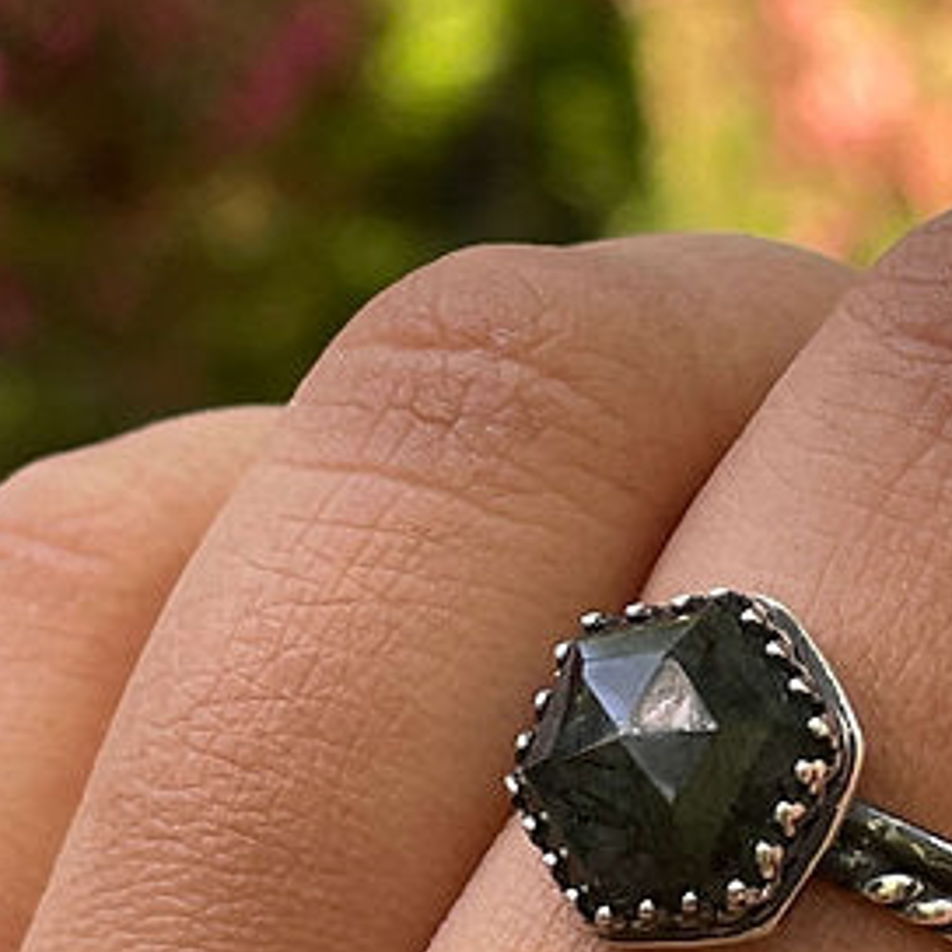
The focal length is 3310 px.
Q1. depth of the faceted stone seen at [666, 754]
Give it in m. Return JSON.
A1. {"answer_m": 0.12}

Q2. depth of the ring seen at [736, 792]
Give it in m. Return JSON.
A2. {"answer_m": 0.12}

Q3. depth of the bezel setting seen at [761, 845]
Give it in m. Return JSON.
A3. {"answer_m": 0.11}

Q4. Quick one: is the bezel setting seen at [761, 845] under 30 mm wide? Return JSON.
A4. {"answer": true}

